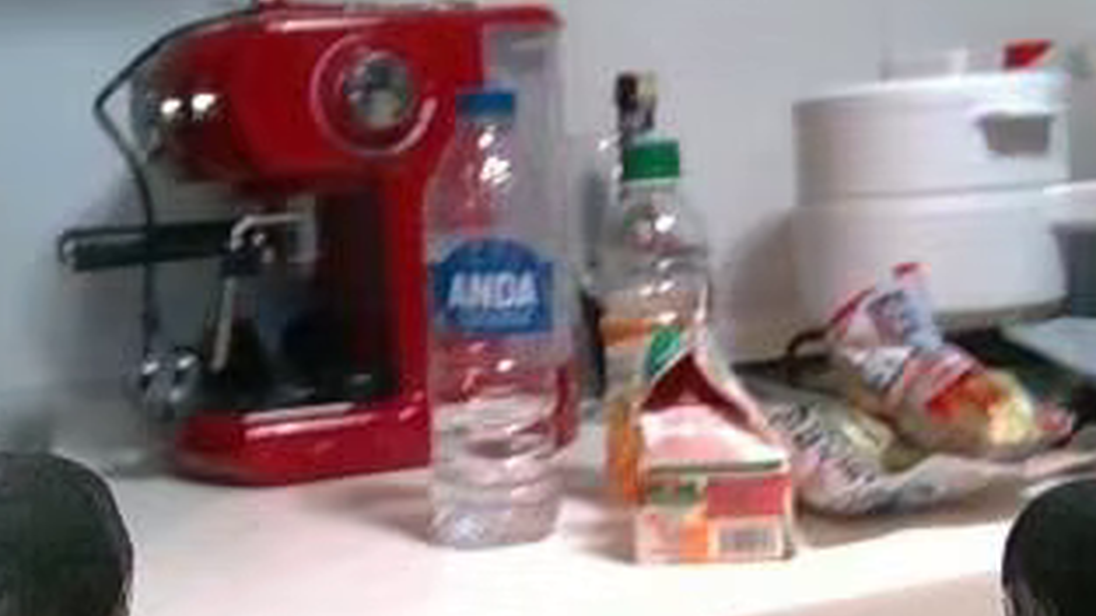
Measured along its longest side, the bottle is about 21 centimeters.
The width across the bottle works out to 6 centimeters.
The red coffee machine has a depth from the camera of 91 centimeters.
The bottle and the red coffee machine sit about 29 centimeters from each other.
